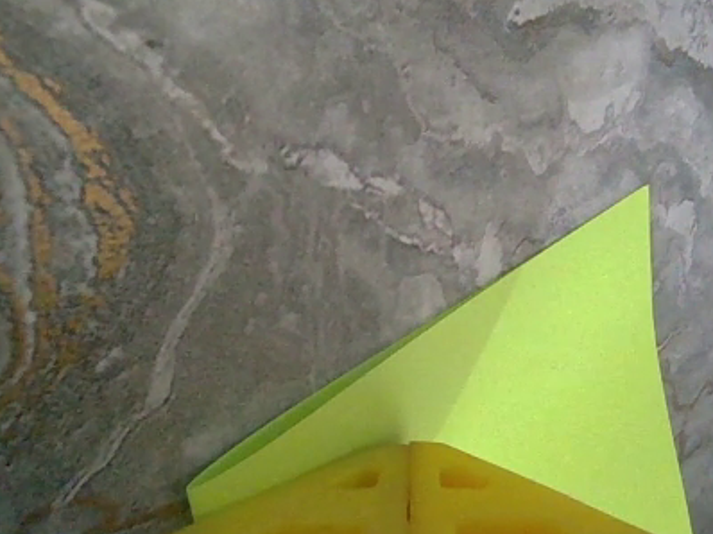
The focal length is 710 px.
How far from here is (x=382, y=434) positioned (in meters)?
0.092

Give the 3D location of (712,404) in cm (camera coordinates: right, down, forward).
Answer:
(8.8, 3.4, 17.2)

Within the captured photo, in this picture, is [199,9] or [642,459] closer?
[199,9]

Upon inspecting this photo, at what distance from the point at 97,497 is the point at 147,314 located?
0.018 meters

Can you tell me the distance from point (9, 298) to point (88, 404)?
13 millimetres

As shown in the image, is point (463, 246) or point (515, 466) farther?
point (515, 466)

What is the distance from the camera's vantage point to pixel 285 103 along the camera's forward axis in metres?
0.071

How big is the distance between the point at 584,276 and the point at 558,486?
40 millimetres

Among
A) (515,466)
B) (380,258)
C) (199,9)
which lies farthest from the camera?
(515,466)

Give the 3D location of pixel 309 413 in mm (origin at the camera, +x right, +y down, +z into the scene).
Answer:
(-5, 17, 83)

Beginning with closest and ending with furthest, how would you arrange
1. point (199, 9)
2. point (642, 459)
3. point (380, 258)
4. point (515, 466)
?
point (199, 9)
point (380, 258)
point (515, 466)
point (642, 459)

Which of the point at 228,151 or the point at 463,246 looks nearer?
the point at 228,151

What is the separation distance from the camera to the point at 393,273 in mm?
87

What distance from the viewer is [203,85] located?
0.065 metres

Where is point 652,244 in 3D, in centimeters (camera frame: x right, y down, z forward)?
(5.7, -0.4, 13.1)

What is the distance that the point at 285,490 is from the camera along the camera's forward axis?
0.079 metres

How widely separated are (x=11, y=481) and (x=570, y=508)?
5.3 cm

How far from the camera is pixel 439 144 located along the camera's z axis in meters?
0.087

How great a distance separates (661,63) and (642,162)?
1.8 cm

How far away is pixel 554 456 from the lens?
124 millimetres

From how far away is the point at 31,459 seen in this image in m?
0.063

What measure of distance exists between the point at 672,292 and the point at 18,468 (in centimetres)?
12.4

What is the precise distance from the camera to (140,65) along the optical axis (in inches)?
2.38
